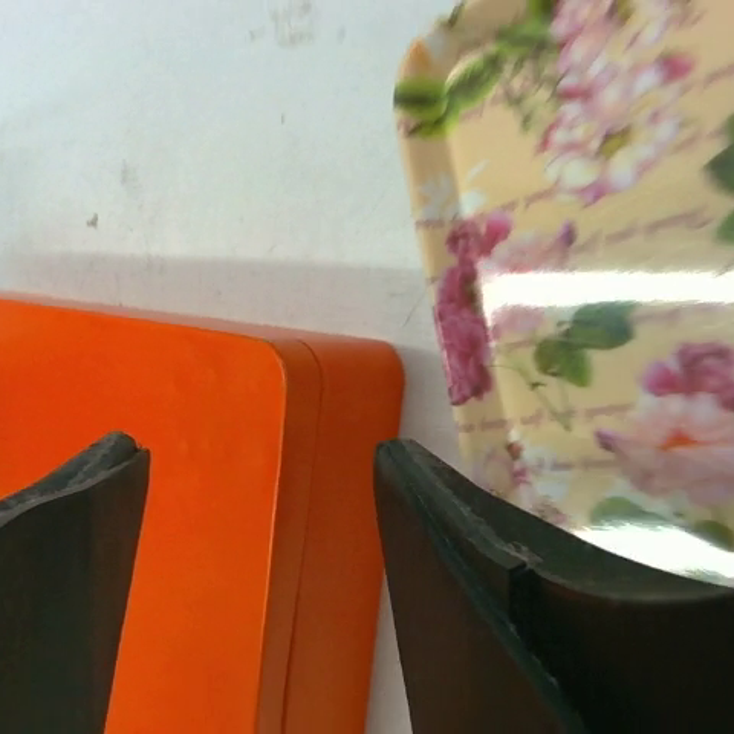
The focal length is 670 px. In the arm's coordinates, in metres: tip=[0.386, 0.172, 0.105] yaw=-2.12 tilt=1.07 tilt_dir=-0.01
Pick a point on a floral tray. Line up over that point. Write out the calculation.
Floral tray: at (664, 146)
Spot straight below the gripper: (445, 418)
Offset right in the image: about 0.058 m
Offset up in the image: about 0.078 m
Image right, in the arm's axes = (cos(yaw), sin(yaw)) = (cos(-2.12), sin(-2.12)) = (-0.522, -0.853)
Image up, in the arm's axes = (-sin(yaw), cos(yaw)) = (0.853, -0.522)
Move = offset right * image right + offset up * image up = 0.058 * (-0.522, -0.853) + 0.078 * (0.853, -0.522) = (0.036, -0.090) m
Goal = tip + move = (0.386, 0.172) + (0.036, -0.090) = (0.422, 0.082) m
Length of the move = sqrt(0.036^2 + (-0.090)^2) = 0.097 m
Already lined up (within 0.02 m)? 0.097 >= 0.02, so no
